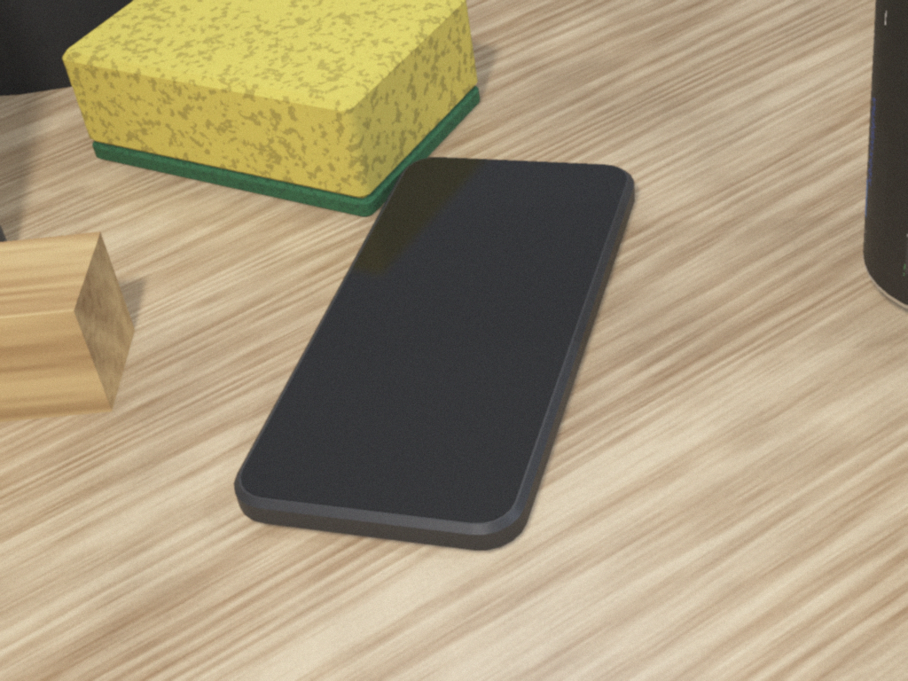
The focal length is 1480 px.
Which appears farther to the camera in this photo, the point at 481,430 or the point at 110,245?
the point at 110,245

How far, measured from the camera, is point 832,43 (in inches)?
18.30

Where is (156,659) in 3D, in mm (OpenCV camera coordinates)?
(-62, 67, 309)

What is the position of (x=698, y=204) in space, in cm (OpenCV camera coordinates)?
(6.8, -3.8, 40.8)

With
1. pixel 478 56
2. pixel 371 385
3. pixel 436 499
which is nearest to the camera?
pixel 436 499

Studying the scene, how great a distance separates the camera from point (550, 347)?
35.6 centimetres

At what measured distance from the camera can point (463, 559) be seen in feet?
1.04

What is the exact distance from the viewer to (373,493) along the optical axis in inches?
12.84

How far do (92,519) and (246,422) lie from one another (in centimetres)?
4.4

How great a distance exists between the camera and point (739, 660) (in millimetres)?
289

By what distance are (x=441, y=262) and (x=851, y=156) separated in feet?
0.40

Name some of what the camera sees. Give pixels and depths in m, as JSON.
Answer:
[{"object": "phone", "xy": [444, 356], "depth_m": 0.359}]

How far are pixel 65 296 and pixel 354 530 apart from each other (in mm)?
95

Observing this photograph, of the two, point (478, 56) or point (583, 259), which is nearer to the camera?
point (583, 259)

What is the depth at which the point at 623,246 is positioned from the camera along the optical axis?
0.40 meters

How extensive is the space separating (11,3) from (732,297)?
26.6cm

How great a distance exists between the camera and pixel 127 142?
1.498ft

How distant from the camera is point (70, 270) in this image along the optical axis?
0.37 metres
